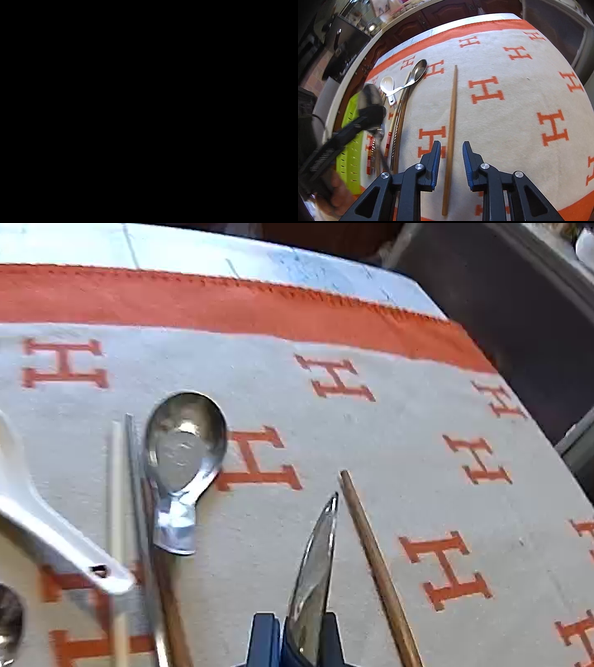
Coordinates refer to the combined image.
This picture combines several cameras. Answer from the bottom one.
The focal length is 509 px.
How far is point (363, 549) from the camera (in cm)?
25.2
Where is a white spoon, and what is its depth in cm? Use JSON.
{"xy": [15, 480], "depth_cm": 20.0}
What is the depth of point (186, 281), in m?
0.350
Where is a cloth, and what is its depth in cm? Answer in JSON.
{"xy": [453, 455], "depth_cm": 33.3}
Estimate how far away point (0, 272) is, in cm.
28.7
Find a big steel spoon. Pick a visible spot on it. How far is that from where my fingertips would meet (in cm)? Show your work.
Where the fingertips would meet: at (282, 634), depth: about 13.1 cm
Big steel spoon: at (184, 455), depth: about 24.5 cm
Forward = object depth - fingertip depth = 24.5 - 13.1 = 11.4 cm
Right of the fingertips: about -4.8 cm
Down from the fingertips: about -5.8 cm
Total distance = sqrt(forward^2 + right^2 + down^2) = sqrt(11.4^2 + (-4.8)^2 + (-5.8)^2) = 13.7 cm
